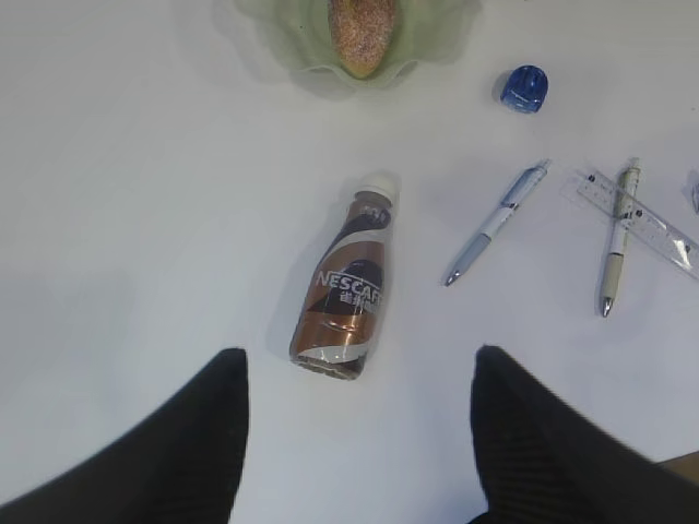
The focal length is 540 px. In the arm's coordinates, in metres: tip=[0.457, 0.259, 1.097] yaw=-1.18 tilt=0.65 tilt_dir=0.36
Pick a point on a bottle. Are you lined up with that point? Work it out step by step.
Bottle: at (346, 287)
Going straight down, the gripper lands at: (345, 395)
Gap right in the picture ≈ -0.001 m
Gap up in the picture ≈ 0.076 m
Picture right, in the arm's axes = (cos(yaw), sin(yaw)) = (cos(-1.18), sin(-1.18)) = (0.381, -0.925)
Picture up, in the arm's axes = (-sin(yaw), cos(yaw)) = (0.925, 0.381)
Move = gap right × picture right + gap up × picture up = -0.001 × (0.381, -0.925) + 0.076 × (0.925, 0.381) = (0.070, 0.030) m
New position = tip + move = (0.457, 0.259) + (0.070, 0.030) = (0.527, 0.289) m
Length of the move = √(0.070² + 0.030²) = 0.076 m
Lined up (within 0.02 m)? 0.076 ≥ 0.02, so no
